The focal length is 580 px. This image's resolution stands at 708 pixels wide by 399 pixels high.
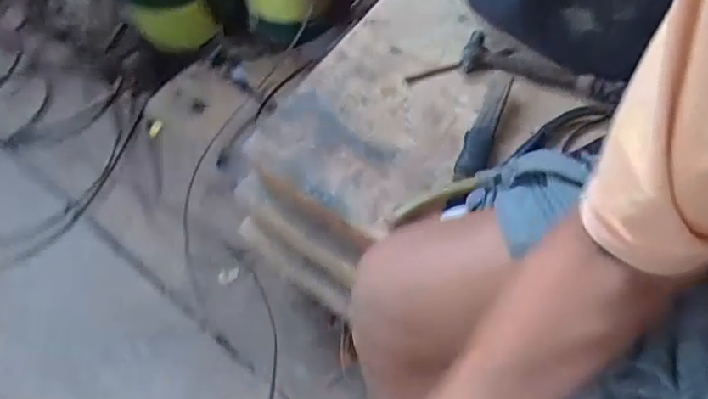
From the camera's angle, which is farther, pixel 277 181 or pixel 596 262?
pixel 277 181

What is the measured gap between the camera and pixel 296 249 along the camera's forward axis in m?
0.673

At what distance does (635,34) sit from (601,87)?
0.194 ft

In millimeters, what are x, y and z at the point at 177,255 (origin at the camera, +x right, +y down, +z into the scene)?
(-281, 90, 934)

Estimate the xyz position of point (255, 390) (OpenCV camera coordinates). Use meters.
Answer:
(-0.138, 0.269, 0.811)

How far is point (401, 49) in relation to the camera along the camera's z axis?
2.160ft

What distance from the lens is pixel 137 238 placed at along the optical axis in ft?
3.063

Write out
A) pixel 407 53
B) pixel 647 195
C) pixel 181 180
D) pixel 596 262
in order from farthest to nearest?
pixel 181 180
pixel 407 53
pixel 596 262
pixel 647 195

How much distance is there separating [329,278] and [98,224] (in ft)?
1.516

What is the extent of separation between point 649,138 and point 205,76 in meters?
0.930

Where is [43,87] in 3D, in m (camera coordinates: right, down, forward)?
(-0.565, -0.203, 1.089)

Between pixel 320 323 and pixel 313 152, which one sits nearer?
pixel 313 152

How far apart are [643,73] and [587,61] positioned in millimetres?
322

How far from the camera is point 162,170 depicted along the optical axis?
3.255ft

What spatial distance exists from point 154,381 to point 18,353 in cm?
19.2

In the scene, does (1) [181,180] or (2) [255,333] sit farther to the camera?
(1) [181,180]

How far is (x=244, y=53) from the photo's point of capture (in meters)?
1.166

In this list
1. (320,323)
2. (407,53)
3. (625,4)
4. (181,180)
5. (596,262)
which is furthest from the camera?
(181,180)

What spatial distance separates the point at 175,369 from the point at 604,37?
708mm

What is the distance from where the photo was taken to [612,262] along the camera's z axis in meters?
0.347

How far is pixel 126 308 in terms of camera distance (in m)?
0.869

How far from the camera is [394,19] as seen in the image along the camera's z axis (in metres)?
0.683

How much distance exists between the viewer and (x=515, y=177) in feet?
1.558
